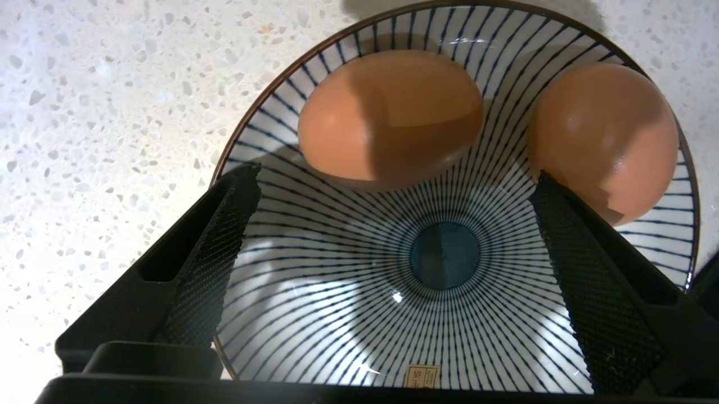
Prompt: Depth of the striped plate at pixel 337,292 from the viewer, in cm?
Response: Around 15.6 centimeters.

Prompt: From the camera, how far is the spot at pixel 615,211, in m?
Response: About 0.111 meters from the camera.

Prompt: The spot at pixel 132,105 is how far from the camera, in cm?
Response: It's about 13.9 centimeters away.

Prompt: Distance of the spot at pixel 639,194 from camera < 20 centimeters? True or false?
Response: True

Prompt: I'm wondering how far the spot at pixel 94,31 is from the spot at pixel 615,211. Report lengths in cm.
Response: ~18.9 centimeters

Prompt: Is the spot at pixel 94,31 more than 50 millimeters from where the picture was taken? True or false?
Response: True

